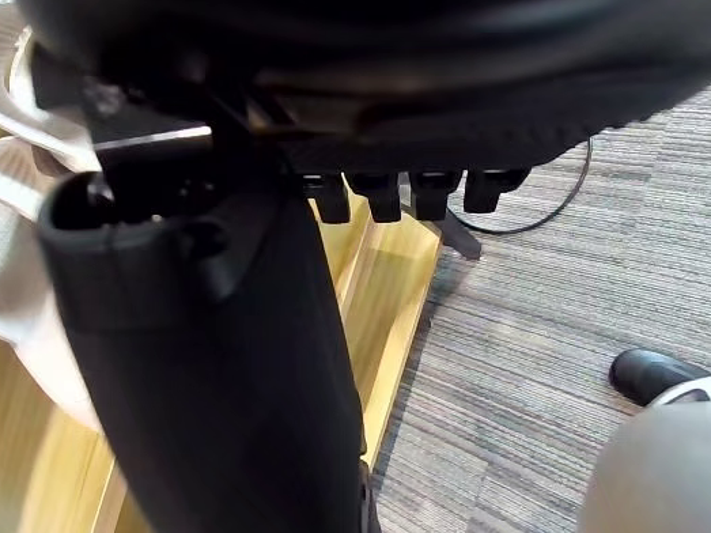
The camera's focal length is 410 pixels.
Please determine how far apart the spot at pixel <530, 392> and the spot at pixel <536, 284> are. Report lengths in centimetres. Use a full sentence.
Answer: The spot at pixel <530, 392> and the spot at pixel <536, 284> are 14.1 centimetres apart.
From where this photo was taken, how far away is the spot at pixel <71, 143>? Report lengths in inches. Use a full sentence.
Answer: The distance from the camera to the spot at pixel <71, 143> is 8.9 inches.
